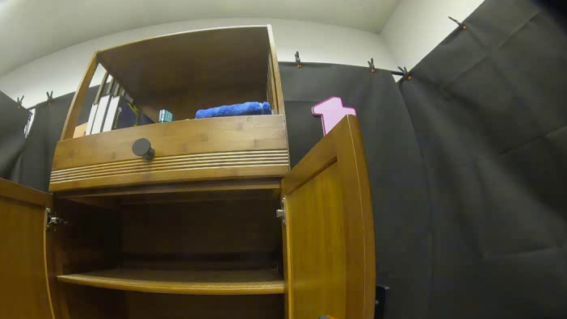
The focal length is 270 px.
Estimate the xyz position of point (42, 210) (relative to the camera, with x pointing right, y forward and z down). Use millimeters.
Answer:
(-519, 370, 90)

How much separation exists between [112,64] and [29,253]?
31.83 inches

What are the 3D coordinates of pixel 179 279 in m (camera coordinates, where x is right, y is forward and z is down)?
(-0.235, 0.492, 0.305)

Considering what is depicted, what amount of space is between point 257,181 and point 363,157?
30.3 centimetres

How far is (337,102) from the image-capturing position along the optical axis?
1.16m

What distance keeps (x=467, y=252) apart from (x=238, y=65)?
116.5cm

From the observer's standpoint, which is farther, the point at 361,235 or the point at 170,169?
the point at 170,169

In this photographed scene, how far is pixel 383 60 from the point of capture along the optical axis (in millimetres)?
2334

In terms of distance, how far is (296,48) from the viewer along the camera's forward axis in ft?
7.33

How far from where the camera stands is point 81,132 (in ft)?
2.72

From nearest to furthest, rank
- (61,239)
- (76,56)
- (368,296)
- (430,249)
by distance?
1. (368,296)
2. (61,239)
3. (430,249)
4. (76,56)

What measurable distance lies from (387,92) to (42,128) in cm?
178.2

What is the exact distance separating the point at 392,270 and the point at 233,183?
0.77 metres

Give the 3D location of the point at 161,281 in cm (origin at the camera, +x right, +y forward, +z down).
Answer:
(-26.3, 45.2, 29.1)

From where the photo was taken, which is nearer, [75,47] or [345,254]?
[345,254]

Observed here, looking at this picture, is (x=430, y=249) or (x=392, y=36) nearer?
(x=430, y=249)

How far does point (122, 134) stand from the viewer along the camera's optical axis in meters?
0.51

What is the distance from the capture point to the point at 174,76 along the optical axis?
93.7cm

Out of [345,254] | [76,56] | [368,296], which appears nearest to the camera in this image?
[368,296]

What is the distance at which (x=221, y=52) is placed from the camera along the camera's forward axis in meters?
0.87

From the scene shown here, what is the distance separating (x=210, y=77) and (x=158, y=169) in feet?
2.12

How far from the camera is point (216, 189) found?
49.1 centimetres

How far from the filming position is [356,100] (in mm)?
1191
